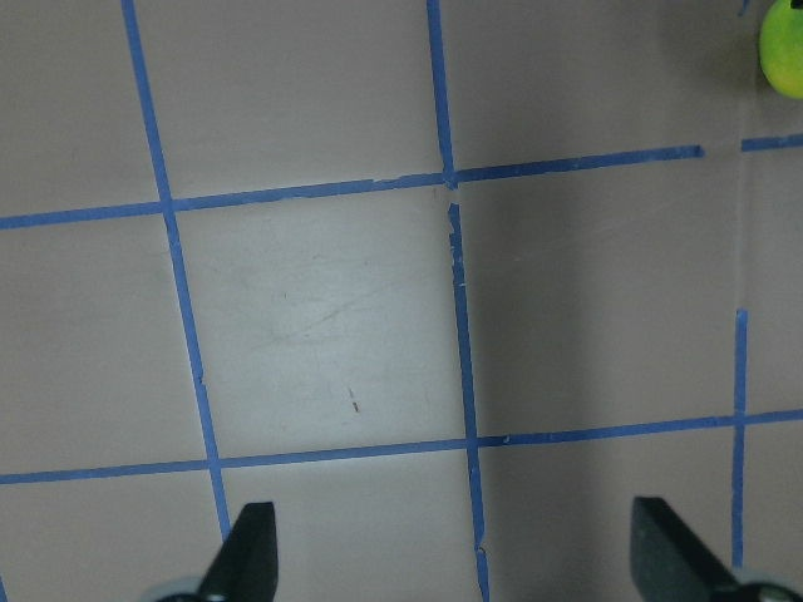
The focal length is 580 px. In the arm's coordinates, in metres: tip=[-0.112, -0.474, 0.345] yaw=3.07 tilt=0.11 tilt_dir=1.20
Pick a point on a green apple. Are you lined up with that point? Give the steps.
Green apple: at (782, 28)
Spot straight below the gripper: (432, 285)
Error right in the image: about 0.248 m
Error up in the image: about 0.193 m
Image right, in the arm's axes = (cos(yaw), sin(yaw)) = (cos(3.07), sin(3.07)) = (-0.997, 0.072)
Image up, in the arm's axes = (-sin(yaw), cos(yaw)) = (-0.072, -0.997)
Move = error right * image right + error up * image up = 0.248 * (-0.997, 0.072) + 0.193 * (-0.072, -0.997) = (-0.261, -0.175) m
Goal = tip + move = (-0.112, -0.474) + (-0.261, -0.175) = (-0.373, -0.649) m
Distance to move = sqrt((-0.261)^2 + (-0.175)^2) = 0.314 m
Lined up (within 0.02 m)? 0.314 >= 0.02, so no
